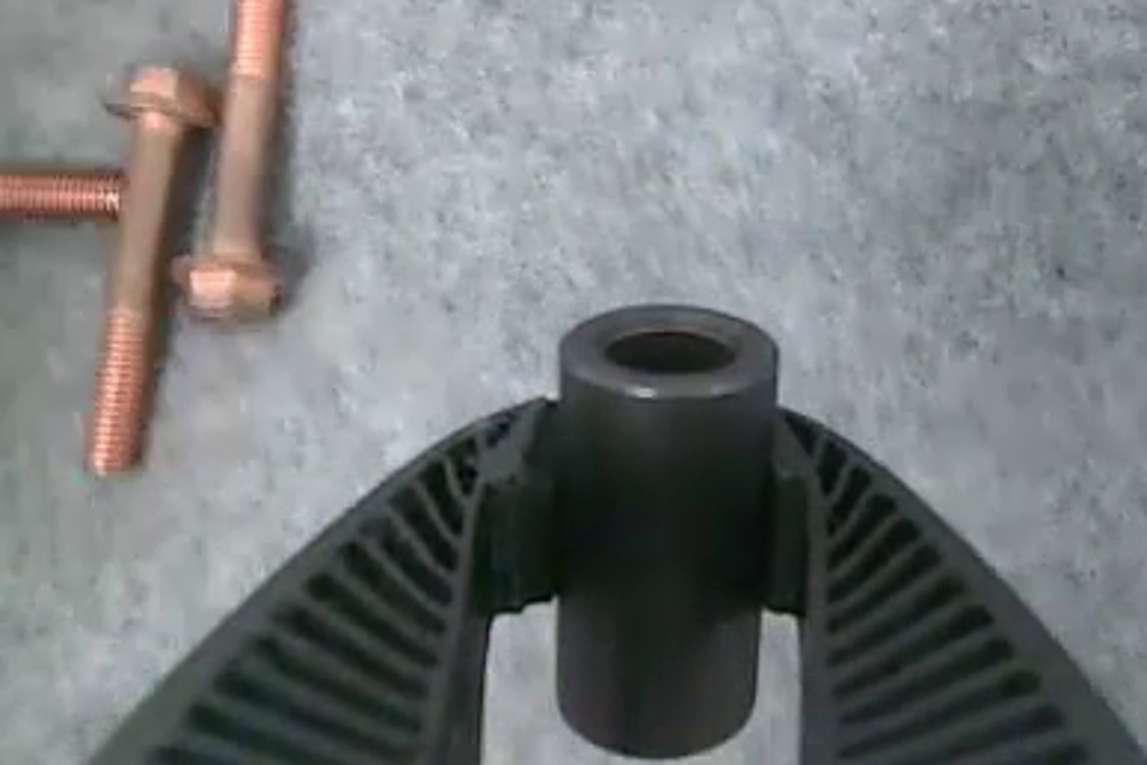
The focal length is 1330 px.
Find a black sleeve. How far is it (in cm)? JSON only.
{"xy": [662, 535], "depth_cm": 11.3}
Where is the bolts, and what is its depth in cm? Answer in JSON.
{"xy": [235, 120], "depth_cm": 25.1}
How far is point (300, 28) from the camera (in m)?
0.265
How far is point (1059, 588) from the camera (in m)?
0.224
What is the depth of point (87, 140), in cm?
26.5
